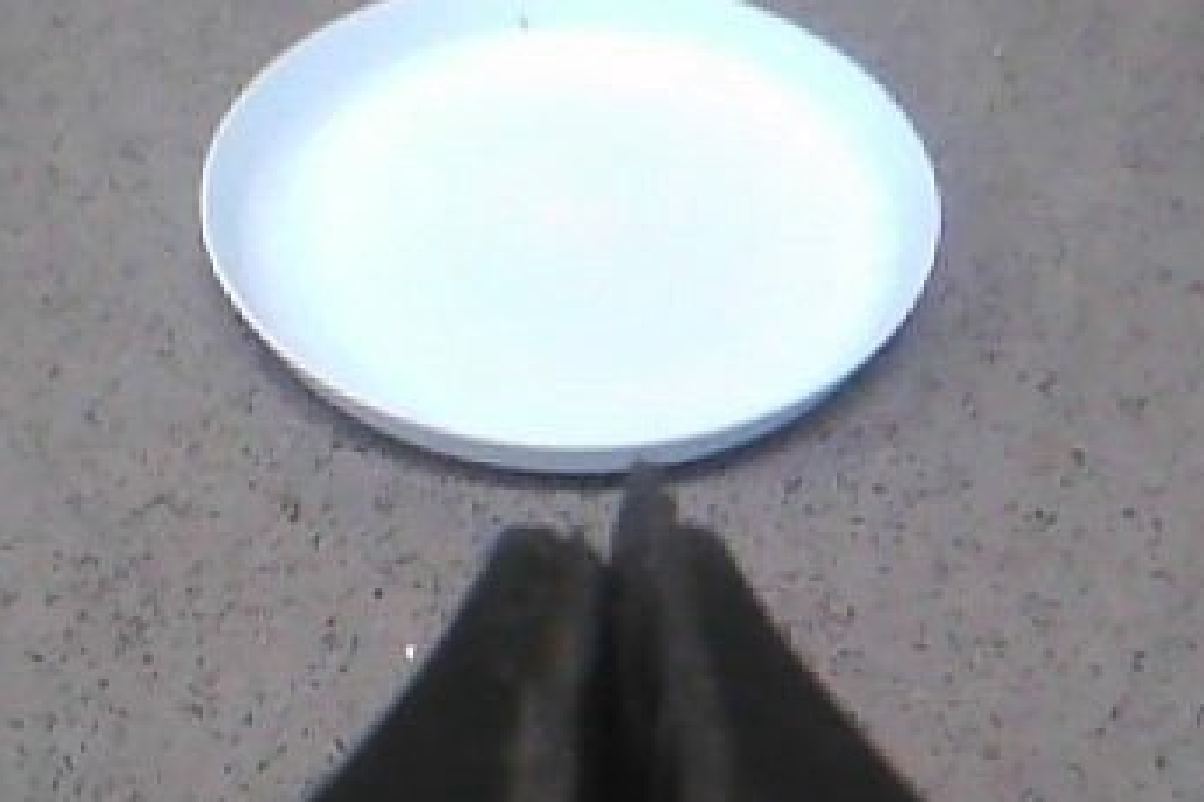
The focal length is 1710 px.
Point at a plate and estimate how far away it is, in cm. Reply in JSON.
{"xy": [568, 215], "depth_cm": 44.5}
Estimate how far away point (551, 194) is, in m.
0.45
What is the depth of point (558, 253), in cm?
43.5
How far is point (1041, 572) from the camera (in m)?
0.36
